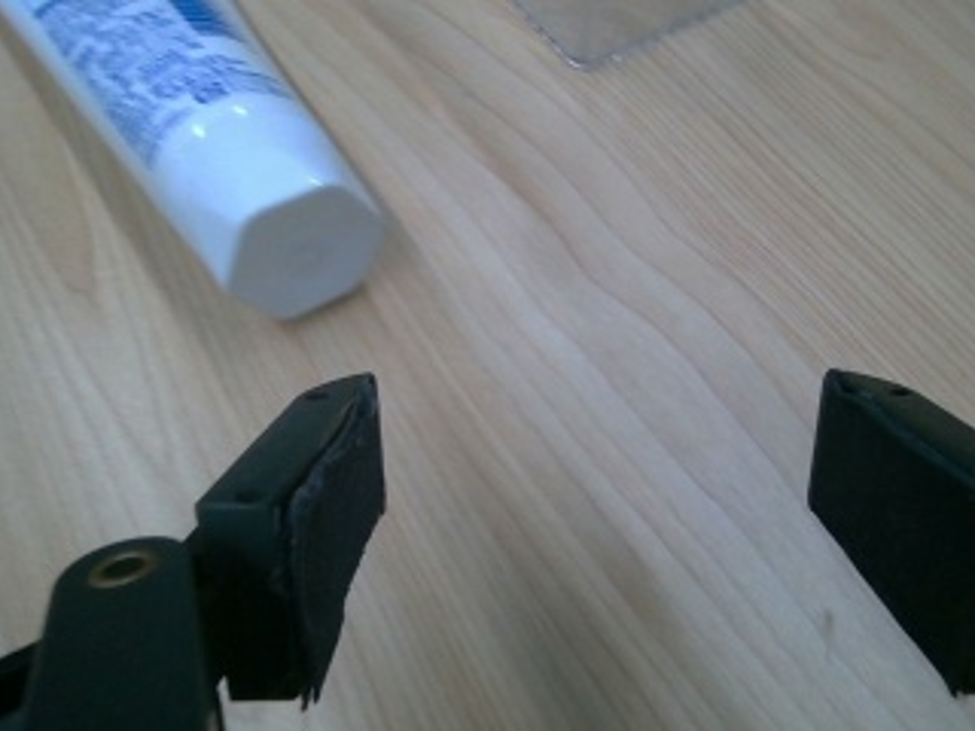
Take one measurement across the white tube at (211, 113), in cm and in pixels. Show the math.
Real span ≈ 3.9 cm
Edge pixels: (135, 175), (273, 64)
Span in the image = √((273 − 135)² + (175 − 64)²) = 177 px
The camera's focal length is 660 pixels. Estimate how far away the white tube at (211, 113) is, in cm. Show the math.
Distance from the camera = focal length × real span ÷ span in the image = 660 × 3.9 ÷ 177 = 14.5 cm
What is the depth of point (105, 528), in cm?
13.7
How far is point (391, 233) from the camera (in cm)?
17.1
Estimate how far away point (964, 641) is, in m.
0.070
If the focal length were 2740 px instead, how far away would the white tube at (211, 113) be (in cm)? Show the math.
Distance from the camera = focal length × real span ÷ span in the image = 2740 × 3.9 ÷ 177 = 60.4 cm
